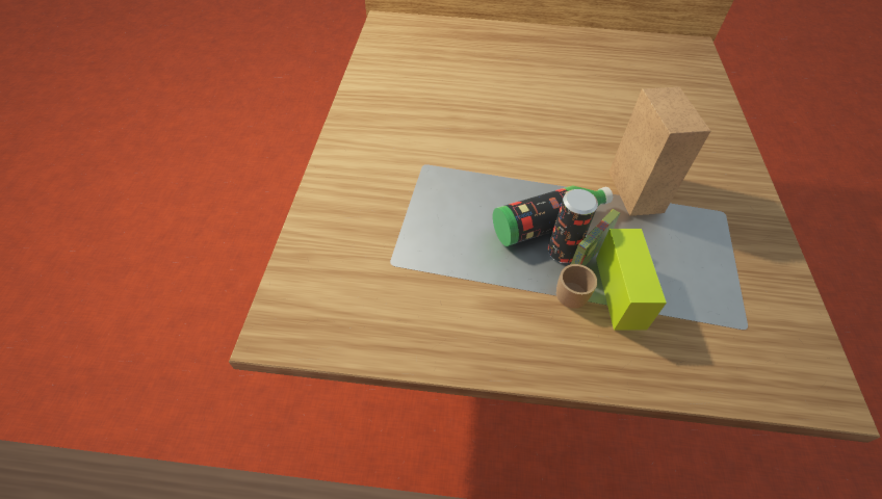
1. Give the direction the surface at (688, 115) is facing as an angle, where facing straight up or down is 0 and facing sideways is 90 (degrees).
0°
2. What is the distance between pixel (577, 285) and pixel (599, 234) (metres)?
0.094 m
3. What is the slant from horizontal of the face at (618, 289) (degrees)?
90°
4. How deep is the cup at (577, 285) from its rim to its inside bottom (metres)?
0.044 m
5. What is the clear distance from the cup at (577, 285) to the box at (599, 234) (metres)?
0.007 m
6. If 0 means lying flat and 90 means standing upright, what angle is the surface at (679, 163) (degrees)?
90°
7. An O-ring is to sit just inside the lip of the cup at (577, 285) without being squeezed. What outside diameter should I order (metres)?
0.051 m
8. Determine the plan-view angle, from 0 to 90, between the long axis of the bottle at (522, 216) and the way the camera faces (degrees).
66°
